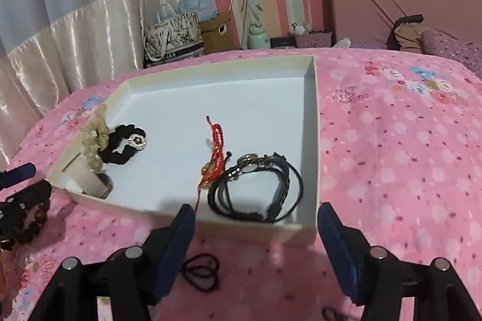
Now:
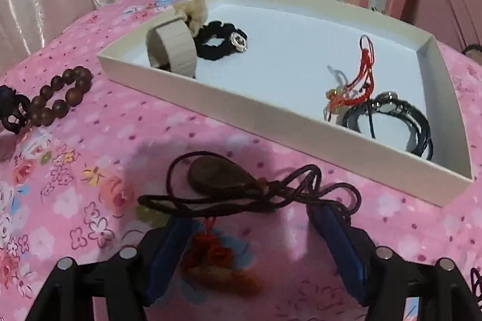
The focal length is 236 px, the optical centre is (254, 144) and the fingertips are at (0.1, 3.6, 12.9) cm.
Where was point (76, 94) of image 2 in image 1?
[41, 214]
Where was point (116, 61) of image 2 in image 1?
[56, 187]
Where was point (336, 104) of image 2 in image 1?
[204, 181]
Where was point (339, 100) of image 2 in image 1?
[205, 178]
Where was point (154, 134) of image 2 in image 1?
[93, 238]
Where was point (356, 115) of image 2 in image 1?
[223, 184]
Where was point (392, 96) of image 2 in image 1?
[250, 158]
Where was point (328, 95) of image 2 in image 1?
[202, 172]
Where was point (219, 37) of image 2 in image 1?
[126, 138]
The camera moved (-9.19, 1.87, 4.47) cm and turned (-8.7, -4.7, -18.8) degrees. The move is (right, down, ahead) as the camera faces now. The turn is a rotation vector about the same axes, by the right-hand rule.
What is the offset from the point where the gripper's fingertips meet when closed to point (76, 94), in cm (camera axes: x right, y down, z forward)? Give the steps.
In image 1: (41, 214)
Lens distortion: too large to triangulate
Depth ≈ 18.6 cm
Right of the camera ≈ -18.3 cm
Down from the camera ≈ -5.1 cm
Offset = (right, down, depth) − fingertips = (-18.3, -5.1, 18.6) − (0.1, 3.6, 12.9) = (-18.4, -8.7, 5.7) cm
Between the fingers? no
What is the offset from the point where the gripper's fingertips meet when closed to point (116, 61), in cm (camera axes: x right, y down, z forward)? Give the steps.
In image 1: (56, 187)
Lens distortion: too large to triangulate
Depth ≈ 17.9 cm
Right of the camera ≈ -12.7 cm
Down from the camera ≈ -7.5 cm
Offset = (right, down, depth) − fingertips = (-12.7, -7.5, 17.9) − (0.1, 3.6, 12.9) = (-12.8, -11.1, 5.0) cm
Between the fingers? no
